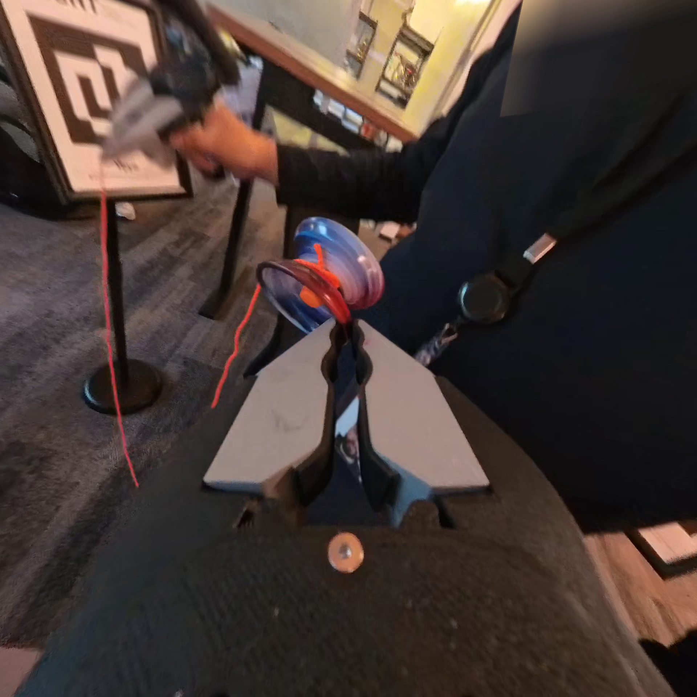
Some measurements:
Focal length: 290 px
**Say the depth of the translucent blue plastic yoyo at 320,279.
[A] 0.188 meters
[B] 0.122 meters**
B

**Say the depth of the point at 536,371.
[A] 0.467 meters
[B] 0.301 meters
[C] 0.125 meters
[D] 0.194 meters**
D

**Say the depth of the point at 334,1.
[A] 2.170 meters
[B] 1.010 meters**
A

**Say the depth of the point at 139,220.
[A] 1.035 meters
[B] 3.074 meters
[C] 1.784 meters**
C

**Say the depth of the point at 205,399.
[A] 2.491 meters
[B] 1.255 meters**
B

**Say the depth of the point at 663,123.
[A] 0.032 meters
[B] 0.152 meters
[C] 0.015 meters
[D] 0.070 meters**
B

